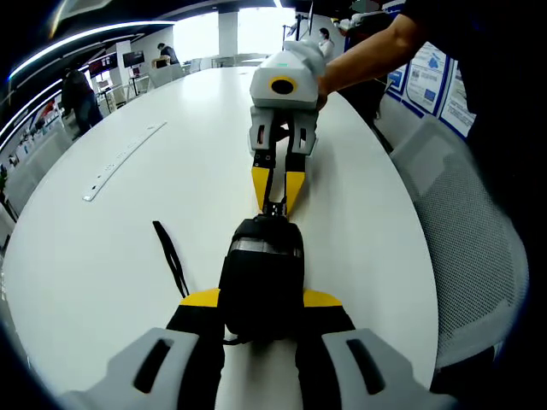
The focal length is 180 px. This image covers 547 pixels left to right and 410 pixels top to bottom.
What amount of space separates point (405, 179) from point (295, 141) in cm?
31.3

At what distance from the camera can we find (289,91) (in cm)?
14.9

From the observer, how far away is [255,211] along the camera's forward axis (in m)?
0.222

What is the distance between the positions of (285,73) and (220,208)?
6.79 inches

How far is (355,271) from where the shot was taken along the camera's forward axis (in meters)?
0.173

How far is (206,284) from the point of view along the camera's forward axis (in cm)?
15.9

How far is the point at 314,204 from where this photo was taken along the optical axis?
0.767ft

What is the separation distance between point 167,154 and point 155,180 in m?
0.081

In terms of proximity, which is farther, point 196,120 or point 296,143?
point 196,120

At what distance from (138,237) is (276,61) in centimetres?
25.4

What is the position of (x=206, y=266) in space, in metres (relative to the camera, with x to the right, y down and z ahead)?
(-0.062, 0.060, 0.171)

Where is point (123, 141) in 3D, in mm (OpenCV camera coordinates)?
(-407, -190, 362)

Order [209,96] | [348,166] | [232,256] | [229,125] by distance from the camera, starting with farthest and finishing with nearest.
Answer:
1. [209,96]
2. [229,125]
3. [348,166]
4. [232,256]

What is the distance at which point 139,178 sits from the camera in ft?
0.843

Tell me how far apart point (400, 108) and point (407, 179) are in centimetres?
208.9

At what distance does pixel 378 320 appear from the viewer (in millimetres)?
133

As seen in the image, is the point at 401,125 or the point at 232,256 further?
the point at 401,125

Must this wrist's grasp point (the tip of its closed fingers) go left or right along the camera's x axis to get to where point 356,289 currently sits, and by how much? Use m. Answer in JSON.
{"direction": "right", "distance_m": 0.091}

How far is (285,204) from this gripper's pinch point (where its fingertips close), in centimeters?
11.0

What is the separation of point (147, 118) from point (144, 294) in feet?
1.954

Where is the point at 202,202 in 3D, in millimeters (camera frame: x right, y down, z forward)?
(-85, -8, 227)

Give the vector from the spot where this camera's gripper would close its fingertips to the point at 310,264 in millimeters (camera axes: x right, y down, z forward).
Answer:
(42, 0, 63)

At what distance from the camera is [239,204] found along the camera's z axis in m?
0.227

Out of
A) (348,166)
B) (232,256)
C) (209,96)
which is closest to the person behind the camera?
(232,256)

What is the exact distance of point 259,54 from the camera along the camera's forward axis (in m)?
3.140

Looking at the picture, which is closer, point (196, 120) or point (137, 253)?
point (137, 253)

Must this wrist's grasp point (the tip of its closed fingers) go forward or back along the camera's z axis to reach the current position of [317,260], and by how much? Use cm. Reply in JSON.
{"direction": "forward", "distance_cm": 6.6}
